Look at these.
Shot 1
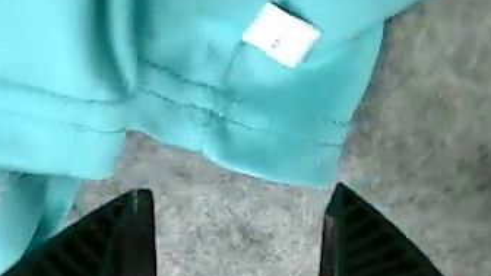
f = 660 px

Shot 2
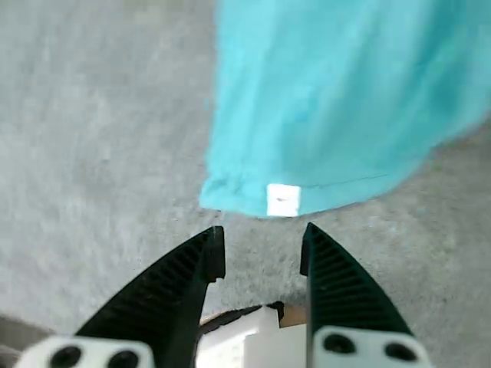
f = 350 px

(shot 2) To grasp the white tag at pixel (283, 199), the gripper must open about 17 millimetres.
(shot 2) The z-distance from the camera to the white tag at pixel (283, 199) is 192 millimetres.
